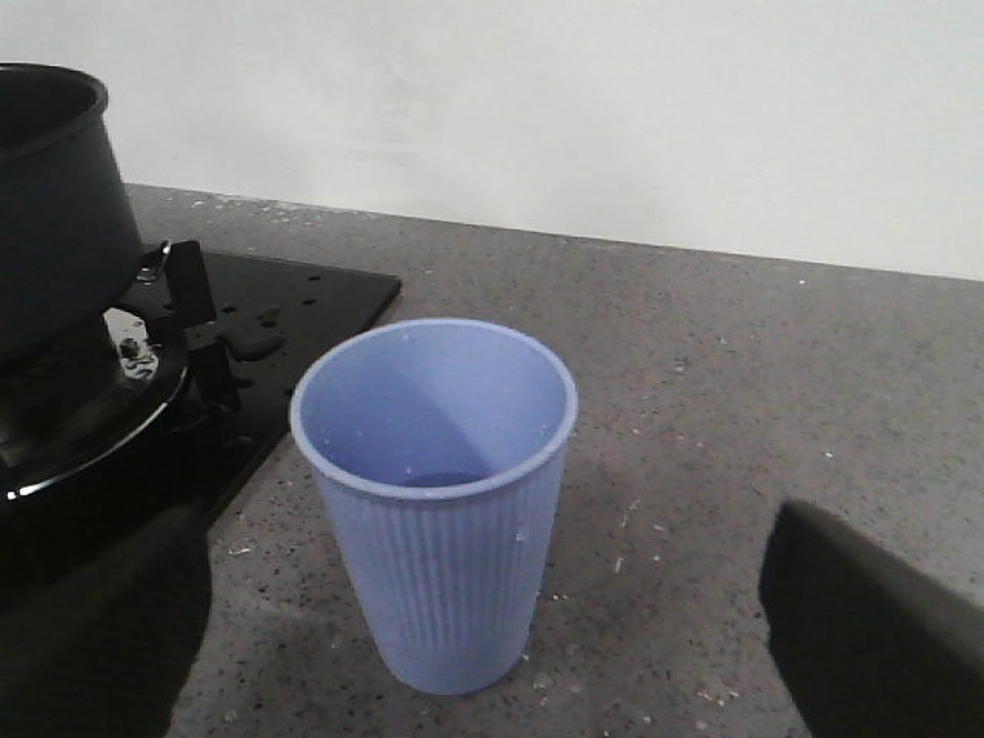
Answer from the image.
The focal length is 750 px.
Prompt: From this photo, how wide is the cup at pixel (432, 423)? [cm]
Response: ~7.3 cm

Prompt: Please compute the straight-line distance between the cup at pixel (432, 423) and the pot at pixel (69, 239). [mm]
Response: ~173 mm

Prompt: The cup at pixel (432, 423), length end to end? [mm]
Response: ~117 mm

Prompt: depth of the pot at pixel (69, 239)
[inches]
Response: ~12.3 in

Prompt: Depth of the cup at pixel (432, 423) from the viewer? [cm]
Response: ~27.1 cm

